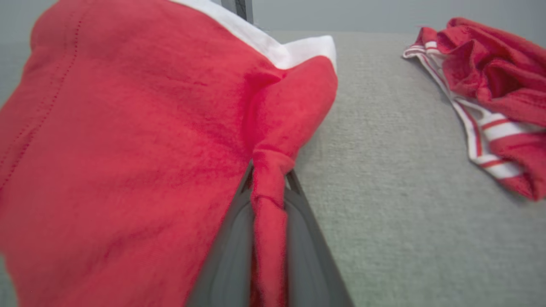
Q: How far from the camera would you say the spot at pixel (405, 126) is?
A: 14.5 cm
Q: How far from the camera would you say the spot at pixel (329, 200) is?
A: 11.1 cm
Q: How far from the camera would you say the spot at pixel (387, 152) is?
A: 13.1 cm
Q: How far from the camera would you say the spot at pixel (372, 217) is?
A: 10.6 cm
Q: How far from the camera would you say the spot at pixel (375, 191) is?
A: 11.4 cm
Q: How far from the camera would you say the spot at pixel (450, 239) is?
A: 9.9 cm
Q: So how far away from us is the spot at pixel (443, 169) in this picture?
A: 12.3 cm
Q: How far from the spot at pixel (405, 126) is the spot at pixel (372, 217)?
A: 7.7 cm
